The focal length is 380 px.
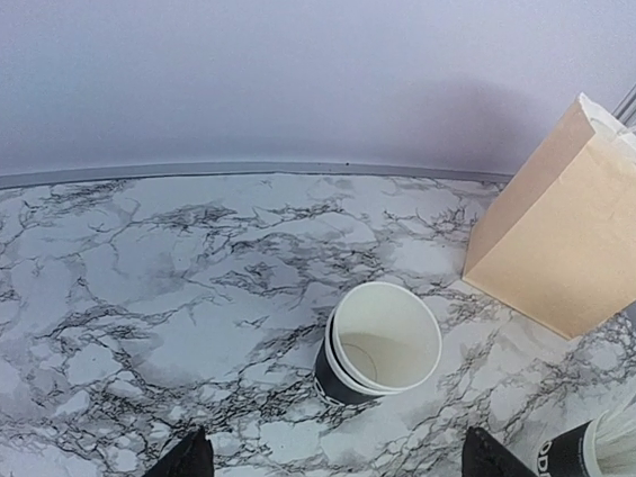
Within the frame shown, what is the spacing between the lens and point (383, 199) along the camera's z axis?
53.9 centimetres

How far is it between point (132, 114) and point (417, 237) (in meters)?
0.41

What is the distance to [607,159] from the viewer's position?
0.28 metres

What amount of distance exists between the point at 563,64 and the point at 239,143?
526mm

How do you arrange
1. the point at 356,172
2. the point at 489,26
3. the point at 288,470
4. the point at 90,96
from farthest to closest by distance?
the point at 356,172 → the point at 489,26 → the point at 90,96 → the point at 288,470

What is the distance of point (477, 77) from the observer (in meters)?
0.49

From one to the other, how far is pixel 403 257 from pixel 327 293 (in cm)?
12.2

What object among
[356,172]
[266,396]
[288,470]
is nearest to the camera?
[288,470]

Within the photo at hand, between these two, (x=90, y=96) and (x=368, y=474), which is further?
(x=90, y=96)

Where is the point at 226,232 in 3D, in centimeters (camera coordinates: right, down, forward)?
(-10.8, -0.8, 44.2)

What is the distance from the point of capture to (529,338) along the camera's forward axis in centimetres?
45.5

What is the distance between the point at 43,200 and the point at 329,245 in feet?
1.24

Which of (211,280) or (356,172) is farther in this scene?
(356,172)

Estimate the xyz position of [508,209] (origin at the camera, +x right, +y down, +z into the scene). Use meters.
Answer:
(0.235, -0.037, 0.429)

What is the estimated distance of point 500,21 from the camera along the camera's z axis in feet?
1.36

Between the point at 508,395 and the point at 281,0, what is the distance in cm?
52.5

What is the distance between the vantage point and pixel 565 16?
407 millimetres

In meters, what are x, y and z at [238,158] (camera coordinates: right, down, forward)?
(-0.114, -0.115, 0.529)

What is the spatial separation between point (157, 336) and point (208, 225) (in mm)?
150

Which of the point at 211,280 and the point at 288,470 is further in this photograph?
the point at 211,280

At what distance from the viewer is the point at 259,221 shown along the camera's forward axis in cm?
46.3

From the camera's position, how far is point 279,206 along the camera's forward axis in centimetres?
48.5

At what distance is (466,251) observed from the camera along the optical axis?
0.52 meters
